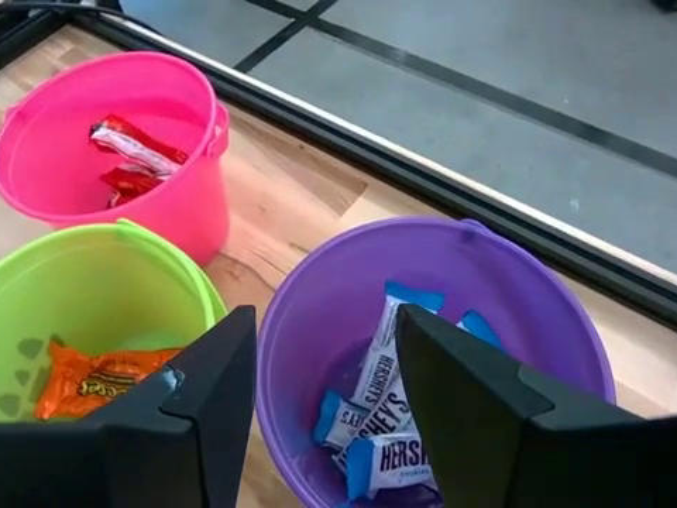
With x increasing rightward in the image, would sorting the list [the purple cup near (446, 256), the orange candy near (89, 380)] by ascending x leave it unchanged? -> no
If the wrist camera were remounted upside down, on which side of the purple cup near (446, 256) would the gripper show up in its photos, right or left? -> right
